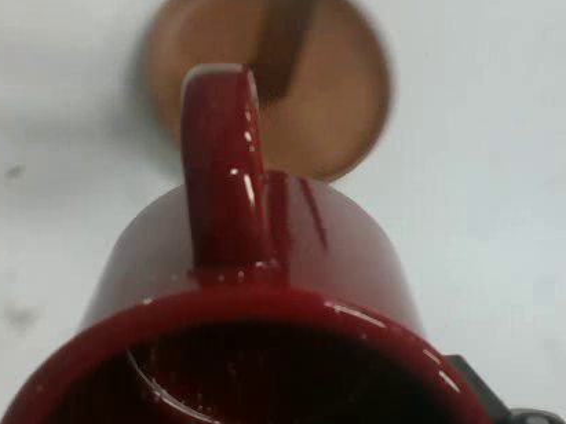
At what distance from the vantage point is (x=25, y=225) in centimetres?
46.4

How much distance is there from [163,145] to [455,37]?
0.202m

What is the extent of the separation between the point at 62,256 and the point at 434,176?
0.224m

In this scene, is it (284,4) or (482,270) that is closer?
(284,4)

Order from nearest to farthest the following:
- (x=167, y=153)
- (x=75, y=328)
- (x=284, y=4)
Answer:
(x=284, y=4), (x=75, y=328), (x=167, y=153)

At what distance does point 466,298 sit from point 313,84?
0.515 feet

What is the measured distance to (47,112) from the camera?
486 mm

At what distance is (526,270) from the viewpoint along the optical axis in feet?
1.639

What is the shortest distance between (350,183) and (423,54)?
0.102 m

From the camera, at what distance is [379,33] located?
0.504 metres

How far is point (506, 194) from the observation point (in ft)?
1.681

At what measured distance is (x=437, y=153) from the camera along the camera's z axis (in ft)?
1.687

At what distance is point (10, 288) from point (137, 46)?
0.529 feet

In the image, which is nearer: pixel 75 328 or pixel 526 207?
pixel 75 328

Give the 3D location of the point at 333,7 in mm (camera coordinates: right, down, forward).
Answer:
(31, -124, 509)

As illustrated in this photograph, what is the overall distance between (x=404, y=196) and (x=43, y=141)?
0.695ft

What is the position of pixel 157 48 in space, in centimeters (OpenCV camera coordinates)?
(-7.2, -9.5, 49.1)

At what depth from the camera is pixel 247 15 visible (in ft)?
1.673

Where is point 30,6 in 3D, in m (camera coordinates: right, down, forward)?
(-0.148, -0.121, 0.503)

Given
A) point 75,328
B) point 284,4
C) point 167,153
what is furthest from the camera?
point 167,153

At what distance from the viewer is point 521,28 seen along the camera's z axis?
549 millimetres

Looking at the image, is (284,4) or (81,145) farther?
(81,145)

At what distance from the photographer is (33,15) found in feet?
1.647
